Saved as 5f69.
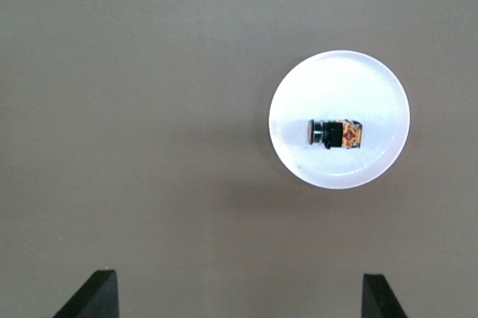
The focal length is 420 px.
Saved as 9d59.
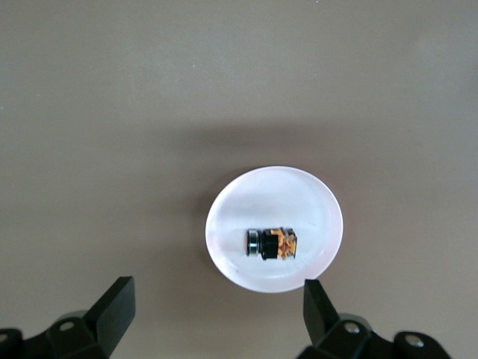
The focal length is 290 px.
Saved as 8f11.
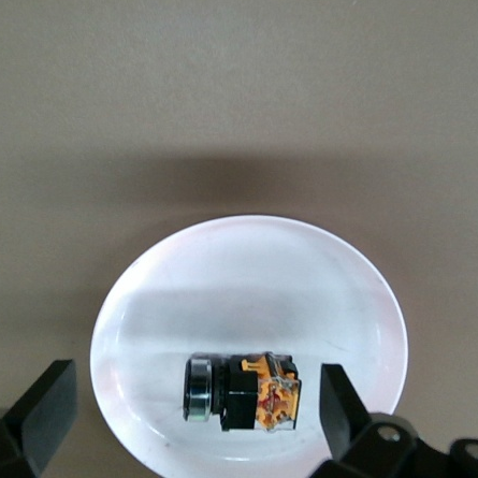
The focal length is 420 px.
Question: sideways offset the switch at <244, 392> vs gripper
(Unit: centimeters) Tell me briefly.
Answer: Just about 2.0 centimetres to the right.

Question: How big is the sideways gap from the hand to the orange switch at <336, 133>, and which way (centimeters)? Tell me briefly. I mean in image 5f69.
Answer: About 9.8 centimetres to the right.

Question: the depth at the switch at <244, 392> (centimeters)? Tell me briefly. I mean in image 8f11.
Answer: 23.4 centimetres from the camera.

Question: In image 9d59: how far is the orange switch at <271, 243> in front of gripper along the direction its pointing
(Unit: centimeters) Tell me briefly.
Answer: It's 21.3 centimetres.

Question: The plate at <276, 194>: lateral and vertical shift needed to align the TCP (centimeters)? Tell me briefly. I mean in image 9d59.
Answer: Jog 6.1 centimetres to the right and 1.4 centimetres up.

